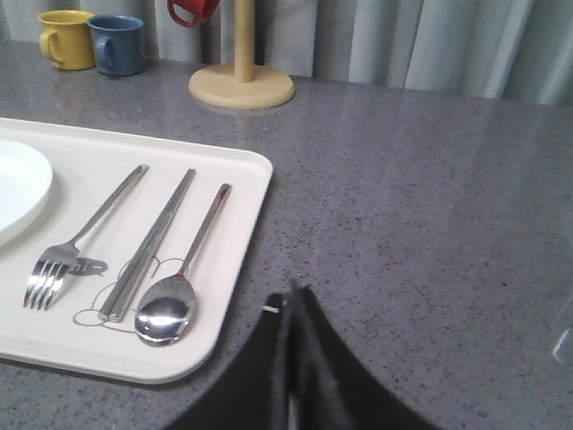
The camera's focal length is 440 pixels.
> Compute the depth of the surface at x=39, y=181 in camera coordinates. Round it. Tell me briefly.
0.39m or so.
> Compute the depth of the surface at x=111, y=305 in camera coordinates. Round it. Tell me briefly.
0.30m or so.
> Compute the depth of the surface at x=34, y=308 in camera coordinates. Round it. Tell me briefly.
0.29m or so.
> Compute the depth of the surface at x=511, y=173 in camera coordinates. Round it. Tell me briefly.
0.48m or so.
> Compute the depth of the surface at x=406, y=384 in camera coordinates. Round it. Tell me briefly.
0.27m or so.
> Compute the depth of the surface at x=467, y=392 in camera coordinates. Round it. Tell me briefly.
0.26m or so.
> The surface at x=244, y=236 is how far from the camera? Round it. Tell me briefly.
The surface at x=244, y=236 sits about 0.36m away.
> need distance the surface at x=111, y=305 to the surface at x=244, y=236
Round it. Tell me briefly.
Looks like 0.11m.
